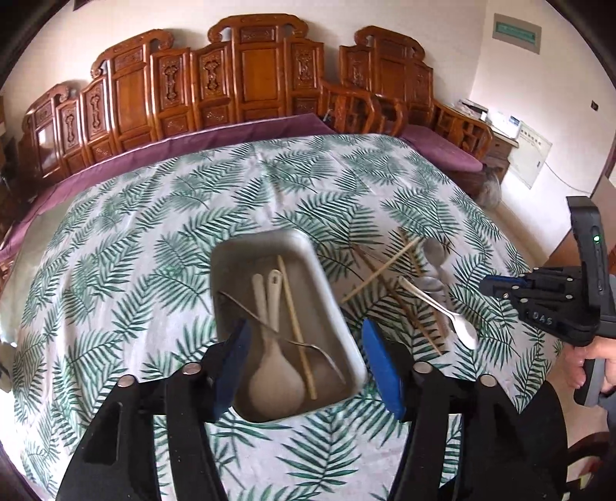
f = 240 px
Question: Please tell me the depth of pixel x=496, y=196 as seen from the camera.
Answer: The camera is separated from pixel x=496, y=196 by 1363 mm.

Question: What is the distance between the camera and pixel x=328, y=446?
Answer: Pixel x=328, y=446 is at a depth of 184 mm.

Question: Which is closer to where the photo was taken from, pixel x=172, y=439 or pixel x=272, y=101?
Answer: Comparing pixel x=172, y=439 with pixel x=272, y=101, the nearer to the camera is pixel x=172, y=439.

Question: Depth reading at pixel x=111, y=192?
Answer: Pixel x=111, y=192 lies at roughly 442 mm from the camera.

Question: In this picture, how far from the camera is pixel x=239, y=264?
Answer: From the lens, pixel x=239, y=264 is about 310 mm away.

Question: Compute the depth of pixel x=407, y=70 in camera coordinates.
Answer: In camera coordinates, pixel x=407, y=70 has a depth of 1046 mm.

